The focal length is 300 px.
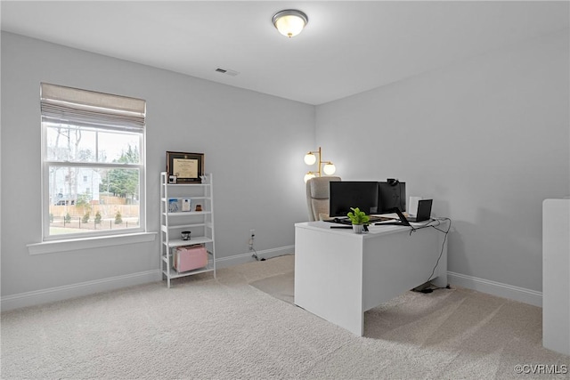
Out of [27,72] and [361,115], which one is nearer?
[27,72]

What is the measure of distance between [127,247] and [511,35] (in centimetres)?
430

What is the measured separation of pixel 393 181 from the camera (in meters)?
3.05

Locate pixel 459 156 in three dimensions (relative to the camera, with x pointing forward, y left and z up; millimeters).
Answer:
(3328, -1900, 369)

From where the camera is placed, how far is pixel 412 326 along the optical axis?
2430mm

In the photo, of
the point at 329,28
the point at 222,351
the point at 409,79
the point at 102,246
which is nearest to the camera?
the point at 222,351

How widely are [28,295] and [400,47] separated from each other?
418cm

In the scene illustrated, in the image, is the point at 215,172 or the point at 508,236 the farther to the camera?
the point at 215,172

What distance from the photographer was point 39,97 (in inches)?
111

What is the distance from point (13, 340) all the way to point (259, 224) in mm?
2826

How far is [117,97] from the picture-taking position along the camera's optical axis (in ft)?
10.6

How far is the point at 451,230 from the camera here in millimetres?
3402

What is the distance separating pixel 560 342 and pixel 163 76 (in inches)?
169

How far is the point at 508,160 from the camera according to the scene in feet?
9.74

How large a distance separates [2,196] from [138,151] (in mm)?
1237

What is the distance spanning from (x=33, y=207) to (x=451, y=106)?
4.34 meters

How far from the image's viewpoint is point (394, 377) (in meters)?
1.80

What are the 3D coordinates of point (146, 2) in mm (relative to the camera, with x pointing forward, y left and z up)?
(2240, 1017, 1381)

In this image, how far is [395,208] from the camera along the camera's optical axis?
2.93m

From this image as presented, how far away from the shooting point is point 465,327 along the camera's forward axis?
2.40 meters

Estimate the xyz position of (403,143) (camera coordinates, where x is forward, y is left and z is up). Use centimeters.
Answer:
(386, -149, 59)

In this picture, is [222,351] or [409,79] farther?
[409,79]

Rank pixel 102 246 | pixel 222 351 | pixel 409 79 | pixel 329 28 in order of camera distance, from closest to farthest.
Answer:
pixel 222 351 < pixel 329 28 < pixel 102 246 < pixel 409 79
